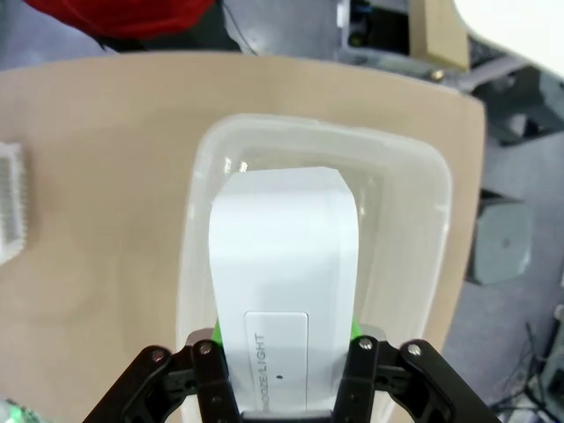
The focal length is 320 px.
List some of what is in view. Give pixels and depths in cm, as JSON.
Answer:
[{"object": "bin", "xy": [414, 168], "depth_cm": 25.5}, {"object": "clock", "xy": [282, 256], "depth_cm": 8.9}]

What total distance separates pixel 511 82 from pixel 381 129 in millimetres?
1114

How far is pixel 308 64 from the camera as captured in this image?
0.322 metres

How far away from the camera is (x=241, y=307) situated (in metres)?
0.096

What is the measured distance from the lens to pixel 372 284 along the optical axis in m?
0.354

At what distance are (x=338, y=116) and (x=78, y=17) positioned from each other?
16.26 inches

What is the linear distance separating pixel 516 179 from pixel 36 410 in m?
1.884

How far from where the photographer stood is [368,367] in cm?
9.2

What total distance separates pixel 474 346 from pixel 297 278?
173.0 centimetres

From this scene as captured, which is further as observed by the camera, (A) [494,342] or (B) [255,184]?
(A) [494,342]

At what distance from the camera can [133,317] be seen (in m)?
0.361

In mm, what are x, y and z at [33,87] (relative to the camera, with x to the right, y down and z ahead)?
(-337, -177, 314)

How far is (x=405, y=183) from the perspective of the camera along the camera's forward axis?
0.281 metres

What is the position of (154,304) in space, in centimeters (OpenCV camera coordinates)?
(-15.4, 10.4, 35.8)

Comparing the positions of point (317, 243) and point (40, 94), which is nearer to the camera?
point (317, 243)

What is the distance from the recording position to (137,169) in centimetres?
33.5

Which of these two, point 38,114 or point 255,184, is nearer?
point 255,184

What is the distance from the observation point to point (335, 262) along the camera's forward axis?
0.294 ft
